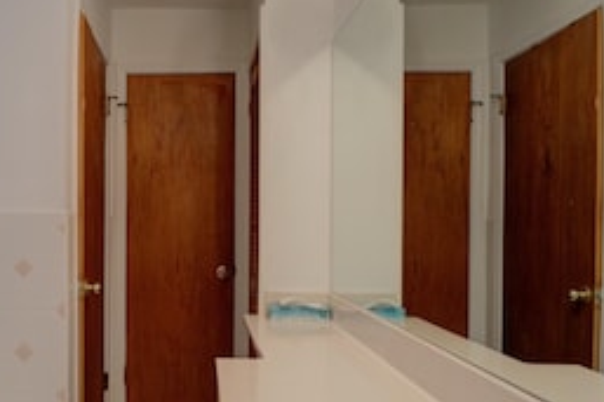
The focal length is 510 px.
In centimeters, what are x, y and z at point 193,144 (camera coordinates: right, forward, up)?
(-61, 261, 29)

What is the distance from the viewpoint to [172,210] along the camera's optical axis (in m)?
2.56

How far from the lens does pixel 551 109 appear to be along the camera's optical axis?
107 cm

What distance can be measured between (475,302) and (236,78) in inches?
72.3

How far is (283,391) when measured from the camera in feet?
3.90

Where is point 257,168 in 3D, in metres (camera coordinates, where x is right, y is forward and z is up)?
(-0.24, 2.20, 0.13)

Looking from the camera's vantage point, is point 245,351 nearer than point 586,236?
No

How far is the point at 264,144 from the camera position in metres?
2.00

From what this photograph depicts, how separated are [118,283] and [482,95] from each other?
1913 millimetres

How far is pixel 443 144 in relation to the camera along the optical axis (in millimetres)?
1358

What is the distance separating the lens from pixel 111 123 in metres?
2.49

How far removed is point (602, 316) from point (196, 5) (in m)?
2.31

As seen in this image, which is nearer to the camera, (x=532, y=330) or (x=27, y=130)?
(x=532, y=330)

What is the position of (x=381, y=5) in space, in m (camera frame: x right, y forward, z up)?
(0.18, 1.62, 0.55)

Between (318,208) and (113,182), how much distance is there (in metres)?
1.14

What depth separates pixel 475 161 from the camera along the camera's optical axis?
1.29 meters

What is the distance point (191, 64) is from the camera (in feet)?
8.65

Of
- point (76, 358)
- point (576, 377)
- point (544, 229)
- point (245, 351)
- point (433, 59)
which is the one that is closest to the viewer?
point (576, 377)

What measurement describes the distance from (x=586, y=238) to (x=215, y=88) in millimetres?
2022

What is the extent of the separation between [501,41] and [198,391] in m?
2.09

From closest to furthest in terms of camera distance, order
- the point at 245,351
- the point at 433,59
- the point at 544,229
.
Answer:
the point at 544,229 < the point at 433,59 < the point at 245,351

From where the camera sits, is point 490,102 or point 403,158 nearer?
point 490,102

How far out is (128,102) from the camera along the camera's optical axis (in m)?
2.54
